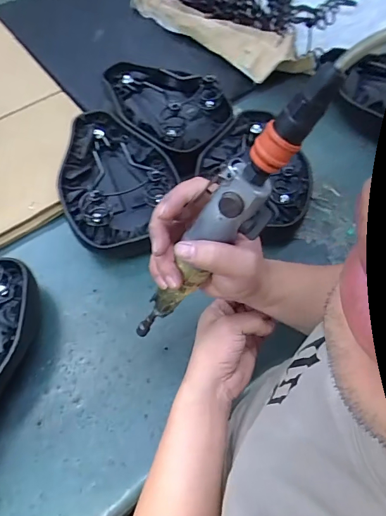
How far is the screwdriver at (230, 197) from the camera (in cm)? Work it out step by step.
Edge pixels: (340, 59), (139, 336)
Physical size across the view: about 29.0 cm
Size in the image = sqrt((340 - 139)^2 + (336 - 59)^2) = 342 px
Focal length: about 400 px
Depth = focal length * physical size / size in the image = 400 * 29.0 / 342 = 33.9 cm
